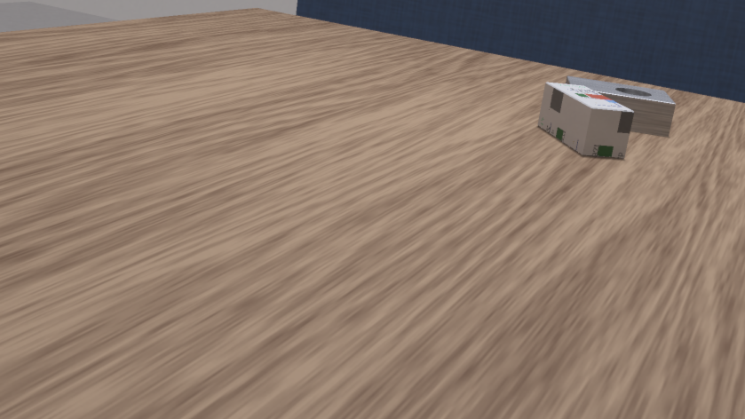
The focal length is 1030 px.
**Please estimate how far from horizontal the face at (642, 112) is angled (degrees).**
90

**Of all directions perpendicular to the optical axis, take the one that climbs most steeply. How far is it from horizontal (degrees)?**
73

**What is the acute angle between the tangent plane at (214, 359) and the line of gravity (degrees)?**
90

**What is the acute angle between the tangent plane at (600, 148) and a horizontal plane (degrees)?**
90

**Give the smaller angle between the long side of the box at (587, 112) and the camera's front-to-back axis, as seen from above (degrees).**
15

